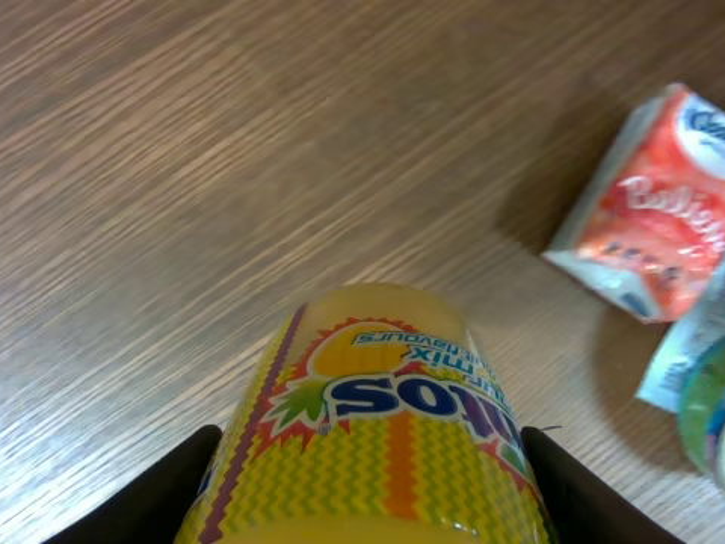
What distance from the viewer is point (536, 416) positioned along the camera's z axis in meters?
0.201

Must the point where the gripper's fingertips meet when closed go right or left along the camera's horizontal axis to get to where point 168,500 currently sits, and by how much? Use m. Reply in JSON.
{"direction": "left", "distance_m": 0.028}

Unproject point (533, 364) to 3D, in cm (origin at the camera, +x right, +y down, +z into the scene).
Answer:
(7.1, 3.8, 20.1)

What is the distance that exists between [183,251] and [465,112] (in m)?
0.127

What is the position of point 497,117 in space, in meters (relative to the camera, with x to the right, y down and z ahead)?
(0.056, -0.064, 0.200)

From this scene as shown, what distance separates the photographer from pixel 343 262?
0.198m

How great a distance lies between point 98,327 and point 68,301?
0.016 m

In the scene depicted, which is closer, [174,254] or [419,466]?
[419,466]

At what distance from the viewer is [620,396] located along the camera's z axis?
202 mm

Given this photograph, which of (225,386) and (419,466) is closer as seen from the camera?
(419,466)

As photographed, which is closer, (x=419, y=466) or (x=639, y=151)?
(x=419, y=466)

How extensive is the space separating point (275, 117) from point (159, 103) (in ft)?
0.152

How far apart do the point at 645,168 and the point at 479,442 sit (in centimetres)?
14.0

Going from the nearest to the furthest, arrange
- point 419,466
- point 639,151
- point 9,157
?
1. point 419,466
2. point 639,151
3. point 9,157

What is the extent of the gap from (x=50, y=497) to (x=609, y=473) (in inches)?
8.93

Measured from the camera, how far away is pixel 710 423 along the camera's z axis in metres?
0.176

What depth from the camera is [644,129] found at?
6.95 inches

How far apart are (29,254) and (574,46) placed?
0.775 ft

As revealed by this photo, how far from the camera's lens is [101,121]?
194mm

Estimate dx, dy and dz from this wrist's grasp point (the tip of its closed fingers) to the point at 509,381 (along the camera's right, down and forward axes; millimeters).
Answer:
(59, 10, 106)

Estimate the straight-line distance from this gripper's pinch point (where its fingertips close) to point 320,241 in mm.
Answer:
114

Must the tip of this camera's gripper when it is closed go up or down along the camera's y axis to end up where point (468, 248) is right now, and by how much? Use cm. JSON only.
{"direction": "up", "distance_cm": 4.4}

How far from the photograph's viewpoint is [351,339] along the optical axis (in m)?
0.094

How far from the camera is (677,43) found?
20.3cm

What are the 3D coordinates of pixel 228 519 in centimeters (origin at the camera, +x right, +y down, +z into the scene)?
(-1.7, 3.2, 6.3)

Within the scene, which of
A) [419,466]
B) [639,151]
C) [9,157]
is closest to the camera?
[419,466]

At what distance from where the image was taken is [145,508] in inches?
2.49
